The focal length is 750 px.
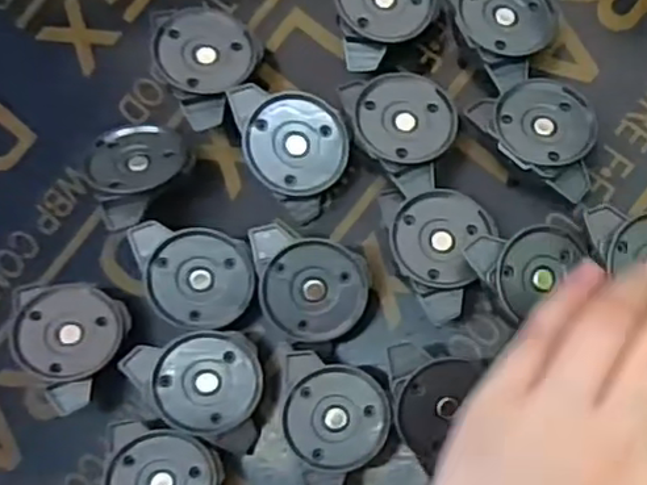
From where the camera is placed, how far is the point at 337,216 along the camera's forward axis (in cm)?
34.8

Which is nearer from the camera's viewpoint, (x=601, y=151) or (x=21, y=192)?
(x=601, y=151)

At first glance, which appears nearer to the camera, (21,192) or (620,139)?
(620,139)

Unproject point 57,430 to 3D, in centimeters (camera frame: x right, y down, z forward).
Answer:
(-11.5, 8.7, 37.2)

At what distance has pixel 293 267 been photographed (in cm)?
32.2

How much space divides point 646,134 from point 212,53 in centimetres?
19.7

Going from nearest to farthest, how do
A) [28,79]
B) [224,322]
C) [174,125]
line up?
[224,322] → [174,125] → [28,79]

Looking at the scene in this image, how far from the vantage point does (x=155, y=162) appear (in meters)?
0.367

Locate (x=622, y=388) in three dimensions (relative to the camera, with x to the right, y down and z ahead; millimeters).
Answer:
(79, 38, 184)

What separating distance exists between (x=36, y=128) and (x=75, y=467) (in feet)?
0.540

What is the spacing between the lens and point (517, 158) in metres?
0.298

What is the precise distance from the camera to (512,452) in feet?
0.641

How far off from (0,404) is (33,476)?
1.50 inches

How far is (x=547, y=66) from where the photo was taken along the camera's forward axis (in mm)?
324

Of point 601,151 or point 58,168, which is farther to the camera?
point 58,168

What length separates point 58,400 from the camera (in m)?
0.355

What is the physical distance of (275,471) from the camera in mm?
334

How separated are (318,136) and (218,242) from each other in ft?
0.206

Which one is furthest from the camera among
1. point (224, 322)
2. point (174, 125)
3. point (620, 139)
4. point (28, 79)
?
point (28, 79)

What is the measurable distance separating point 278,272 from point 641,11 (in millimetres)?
193

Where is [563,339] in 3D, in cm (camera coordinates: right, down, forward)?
(6.9, 2.8, 20.6)

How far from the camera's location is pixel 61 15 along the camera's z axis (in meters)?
0.423

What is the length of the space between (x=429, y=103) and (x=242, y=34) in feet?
0.302
